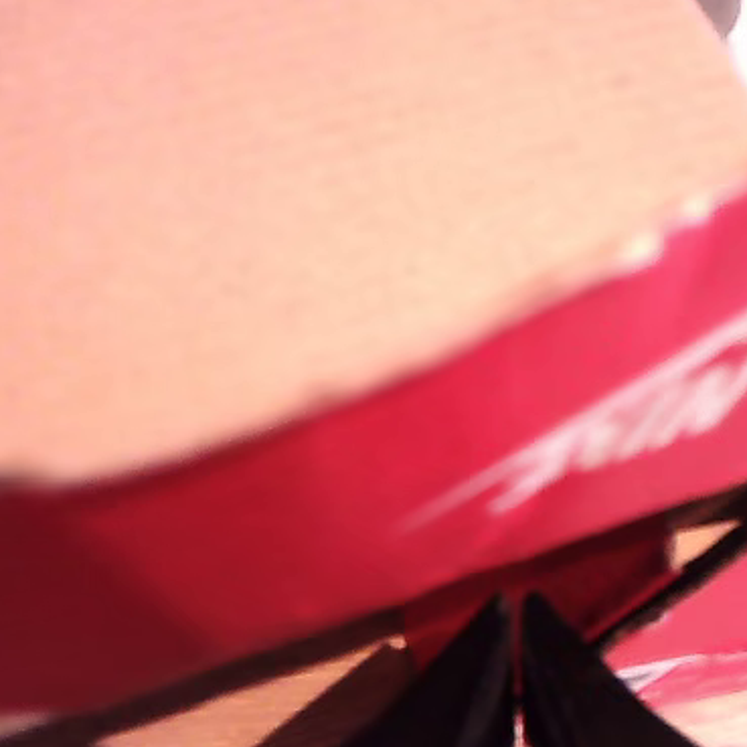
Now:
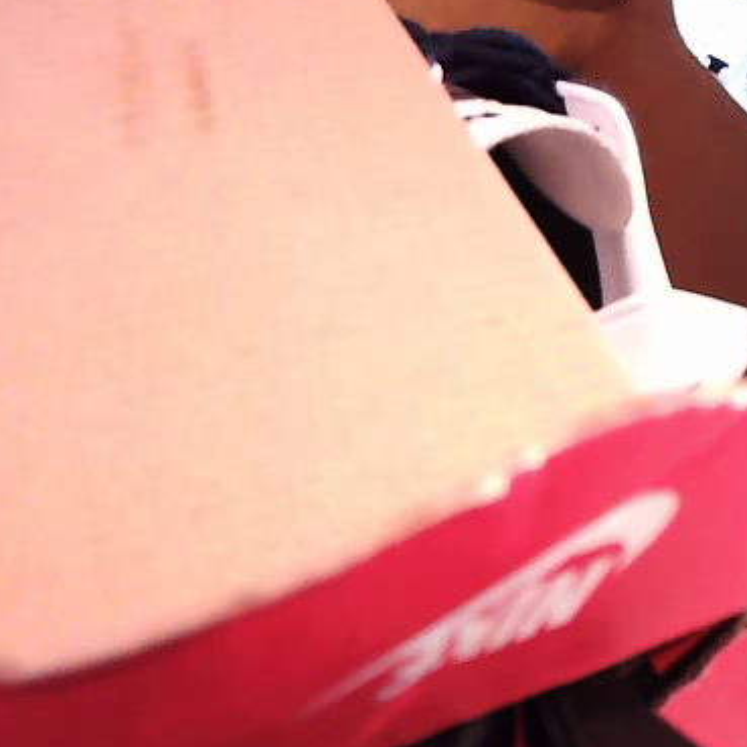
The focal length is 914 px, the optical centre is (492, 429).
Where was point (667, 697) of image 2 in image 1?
out of view
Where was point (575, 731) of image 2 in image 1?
on the gripper
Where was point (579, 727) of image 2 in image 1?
on the gripper
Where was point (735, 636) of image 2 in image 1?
out of view
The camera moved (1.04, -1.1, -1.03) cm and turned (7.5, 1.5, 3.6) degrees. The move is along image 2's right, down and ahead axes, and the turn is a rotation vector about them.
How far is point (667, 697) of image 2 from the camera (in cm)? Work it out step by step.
In image 1: out of view, so can't triangulate
Depth by eye ≈ 10.3 cm
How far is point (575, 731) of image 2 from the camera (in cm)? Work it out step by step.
In image 1: it moves with the camera, so can't triangulate
Depth by eye ≈ 9.2 cm
